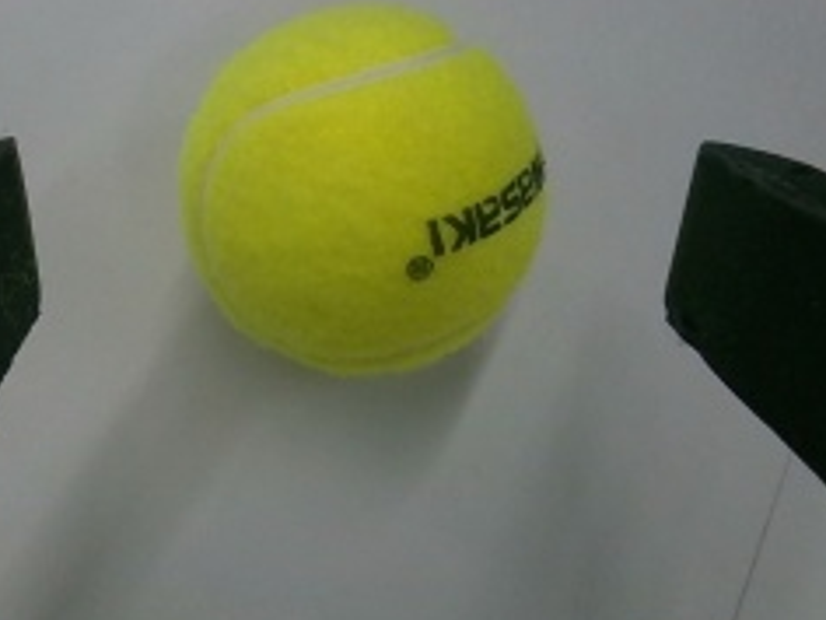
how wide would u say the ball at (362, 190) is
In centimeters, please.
around 6.0 centimeters
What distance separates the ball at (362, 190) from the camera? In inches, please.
around 4.4 inches
